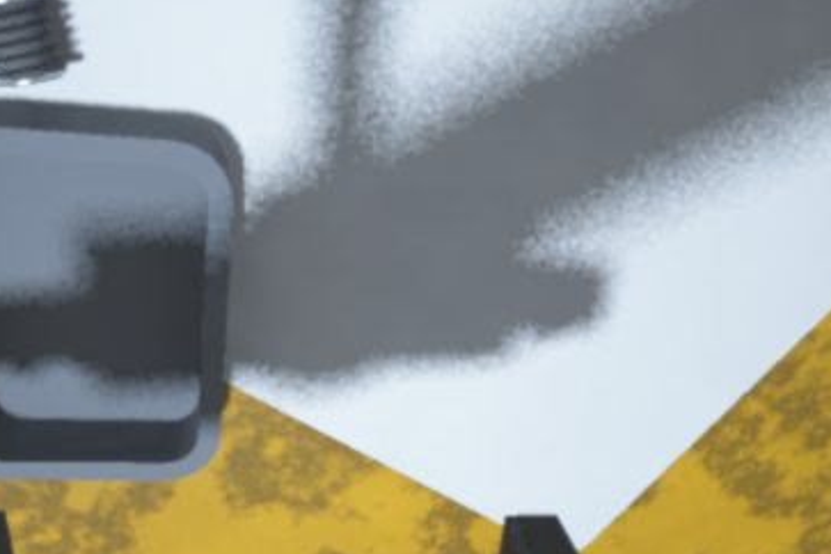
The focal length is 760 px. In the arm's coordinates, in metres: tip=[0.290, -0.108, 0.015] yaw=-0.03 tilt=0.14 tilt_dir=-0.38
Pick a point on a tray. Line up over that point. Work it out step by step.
Tray: pixel (74, 289)
Where the gripper would land: (238, 336)
Offset right in the image: about -0.043 m
Offset up in the image: about 0.018 m
Image right, in the arm's axes = (cos(yaw), sin(yaw)) = (cos(-0.03), sin(-0.03)) = (1.000, -0.030)
Image up, in the arm's axes = (-sin(yaw), cos(yaw)) = (0.030, 1.000)
Move = offset right * image right + offset up * image up = -0.043 * (1.000, -0.030) + 0.018 * (0.030, 1.000) = (-0.042, 0.019) m
Goal = tip + move = (0.290, -0.108) + (-0.042, 0.019) = (0.248, -0.089) m
Length of the move = sqrt((-0.042)^2 + 0.019^2) = 0.046 m
Lined up to begin with (within 0.02 m)? 0.046 >= 0.02, so no
